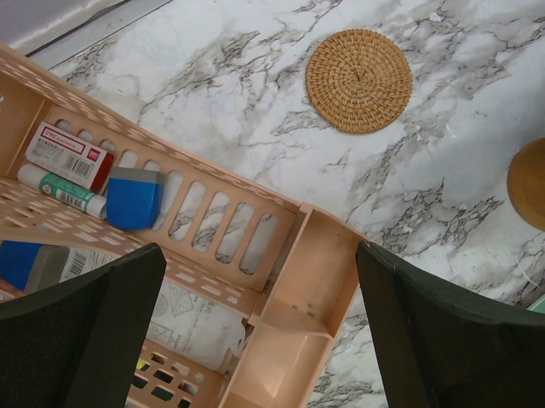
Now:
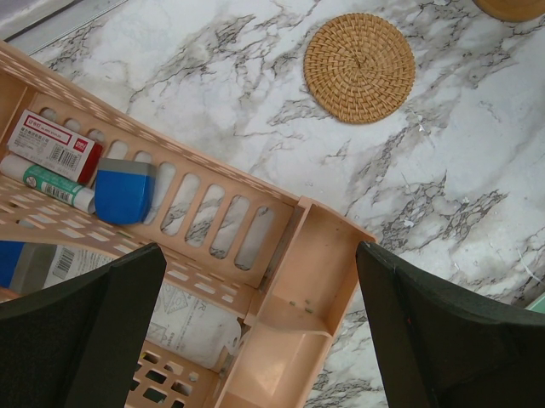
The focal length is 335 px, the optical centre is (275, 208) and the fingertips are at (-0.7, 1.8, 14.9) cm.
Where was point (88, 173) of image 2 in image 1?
[101, 181]
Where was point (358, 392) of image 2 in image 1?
[359, 394]
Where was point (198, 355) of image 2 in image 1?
[204, 357]
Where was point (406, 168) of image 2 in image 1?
[405, 176]
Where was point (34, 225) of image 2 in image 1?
[51, 229]
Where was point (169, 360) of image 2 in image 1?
[175, 362]
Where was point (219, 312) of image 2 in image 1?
[224, 314]
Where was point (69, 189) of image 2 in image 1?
[82, 196]
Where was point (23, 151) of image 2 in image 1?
[39, 161]
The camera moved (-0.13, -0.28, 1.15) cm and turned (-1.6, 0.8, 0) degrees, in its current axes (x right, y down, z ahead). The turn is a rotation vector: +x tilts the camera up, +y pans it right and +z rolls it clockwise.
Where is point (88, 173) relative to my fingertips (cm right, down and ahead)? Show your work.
Same point in image 1: (101, 181)
Lens distortion: small
Corrected for the turn = (101, 181) rotated by (1.6, -0.8, 0) degrees = (95, 171)
Shift in x = 95 - 88 = 7 px, too small to triangulate
Depth by eye ≈ 28.4 cm
Right of the camera ≈ -16.0 cm
Down from the camera ≈ -3.0 cm
From the fingertips = (right, down, depth) - fingertips = (-16.0, -3.0, 28.4) - (-0.7, 1.8, 14.9) = (-15.3, -4.8, 13.5) cm
Would closing now pinch that exact spot? no
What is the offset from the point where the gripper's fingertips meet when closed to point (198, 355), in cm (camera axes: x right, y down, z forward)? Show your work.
Same point in image 1: (204, 357)
Lens distortion: small
Corrected for the turn = (204, 357) rotated by (1.6, -0.8, 0) degrees = (200, 346)
Shift in y = 346 - 355 = -9 px, too small to triangulate
Depth by eye ≈ 27.8 cm
Right of the camera = (x - centre x) * depth / focal length = (198 - 275) * 27.8 / 335 = -6.4 cm
Down from the camera = (y - centre y) * depth / focal length = (355 - 208) * 27.8 / 335 = 12.2 cm
From the fingertips = (right, down, depth) - fingertips = (-6.4, 12.2, 27.8) - (-0.7, 1.8, 14.9) = (-5.7, 10.4, 12.9) cm
Would closing now pinch that exact spot? no
